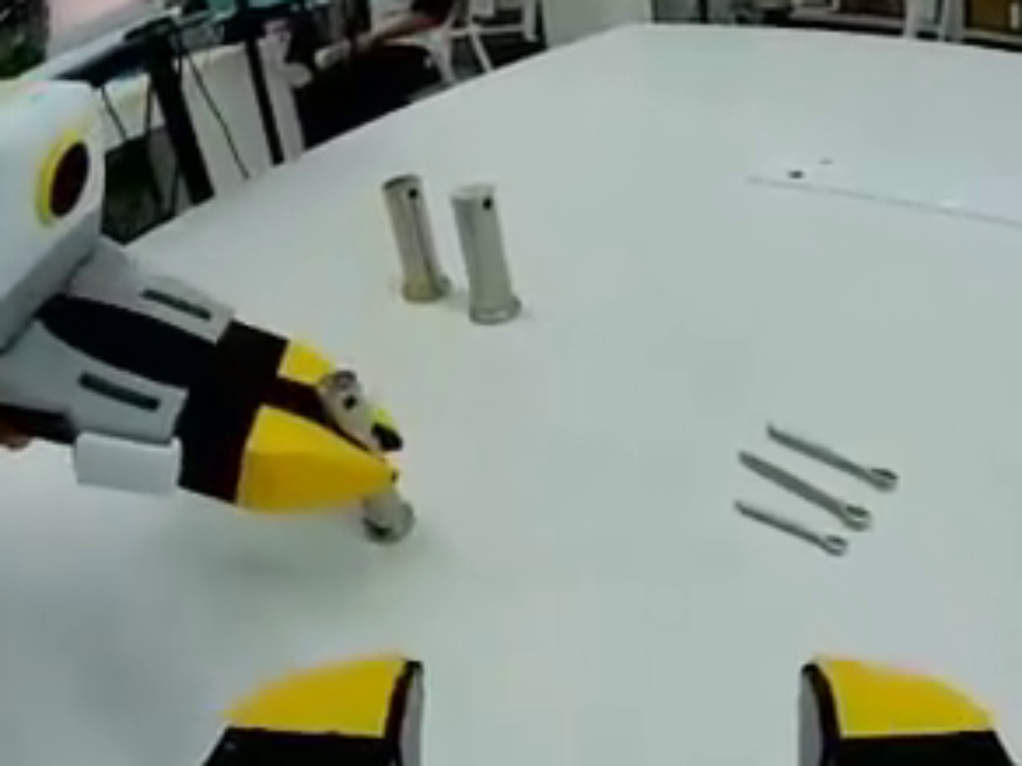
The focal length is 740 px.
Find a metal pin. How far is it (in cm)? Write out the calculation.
Position in the image: (498, 306)
Endpoints: (475, 185), (497, 324)
Size in the image = √((497 − 475)² + (324 − 185)²) = 141 px
Physical size ≈ 6.8 cm
Depth = focal length × physical size ÷ size in the image = 740 × 6.8 ÷ 141 = 35.7 cm
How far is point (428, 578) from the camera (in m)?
0.224
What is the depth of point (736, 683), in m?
0.179
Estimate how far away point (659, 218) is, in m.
0.440
